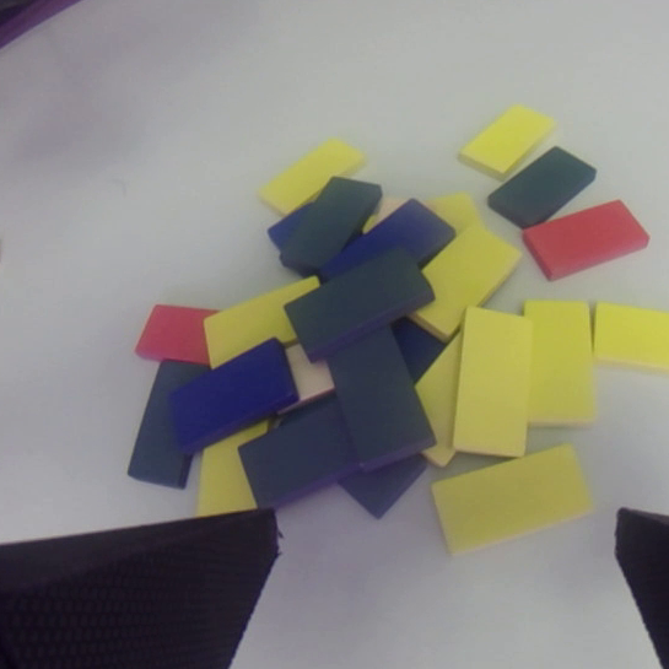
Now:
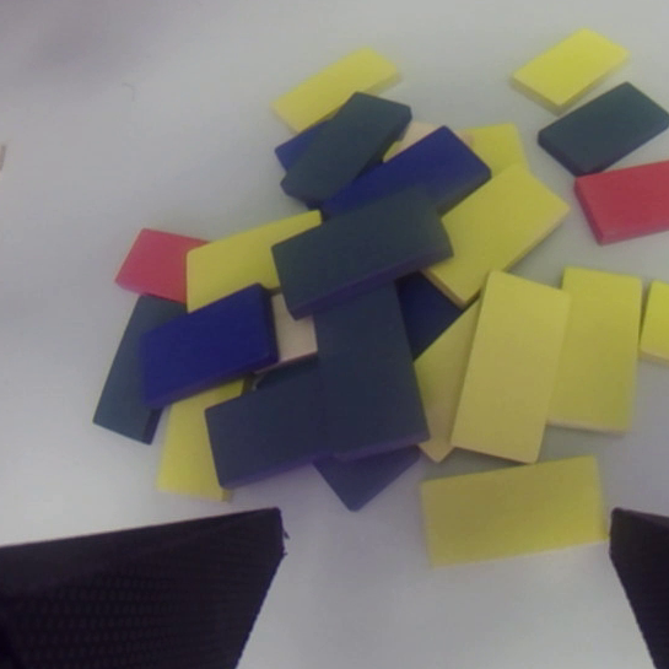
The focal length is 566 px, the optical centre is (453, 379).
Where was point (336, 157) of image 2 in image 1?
[325, 232]
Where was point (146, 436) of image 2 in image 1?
[181, 481]
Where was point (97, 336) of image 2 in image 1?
[121, 401]
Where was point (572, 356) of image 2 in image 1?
[540, 369]
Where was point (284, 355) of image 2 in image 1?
[302, 395]
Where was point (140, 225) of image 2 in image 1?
[152, 302]
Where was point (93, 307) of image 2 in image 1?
[112, 377]
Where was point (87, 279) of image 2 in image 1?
[102, 353]
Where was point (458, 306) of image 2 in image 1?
[442, 339]
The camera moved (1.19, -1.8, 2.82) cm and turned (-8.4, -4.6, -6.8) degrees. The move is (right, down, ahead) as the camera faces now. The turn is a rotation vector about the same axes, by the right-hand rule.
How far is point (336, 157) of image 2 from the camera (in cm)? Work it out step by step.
Same point in image 1: (325, 232)
Lens distortion: too large to triangulate
Estimated depth ≈ 15.4 cm
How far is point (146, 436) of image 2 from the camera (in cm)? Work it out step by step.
Same point in image 1: (181, 481)
Lens distortion: too large to triangulate
Estimated depth ≈ 14.1 cm
